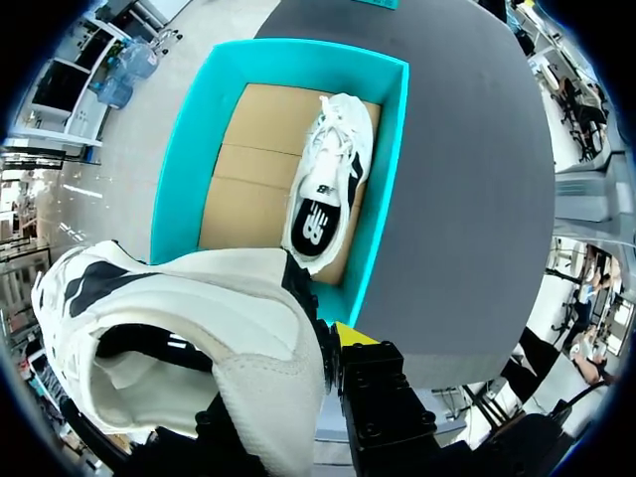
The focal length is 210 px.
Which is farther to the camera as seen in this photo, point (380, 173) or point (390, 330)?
point (390, 330)

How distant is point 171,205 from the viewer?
25.7cm

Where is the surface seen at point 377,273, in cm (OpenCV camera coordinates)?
(11.0, 5.5, 36.9)

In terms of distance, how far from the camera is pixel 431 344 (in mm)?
386

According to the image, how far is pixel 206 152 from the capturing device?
1.005 feet

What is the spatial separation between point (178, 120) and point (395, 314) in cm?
49.8

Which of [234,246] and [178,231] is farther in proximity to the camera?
[234,246]

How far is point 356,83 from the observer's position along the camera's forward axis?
0.916 ft

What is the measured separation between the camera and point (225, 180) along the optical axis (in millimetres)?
350

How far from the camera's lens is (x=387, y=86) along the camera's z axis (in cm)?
26.4

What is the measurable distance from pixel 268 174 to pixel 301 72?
19.9 centimetres

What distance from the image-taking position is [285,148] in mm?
341

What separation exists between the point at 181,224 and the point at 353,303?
292mm

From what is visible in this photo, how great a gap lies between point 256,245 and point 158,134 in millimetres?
375

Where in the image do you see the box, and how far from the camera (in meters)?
(185, 160), 0.259 meters

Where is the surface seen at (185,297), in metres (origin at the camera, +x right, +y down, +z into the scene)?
(-0.050, 0.021, 0.067)

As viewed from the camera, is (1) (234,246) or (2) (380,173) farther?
(1) (234,246)

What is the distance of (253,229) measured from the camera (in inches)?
14.18
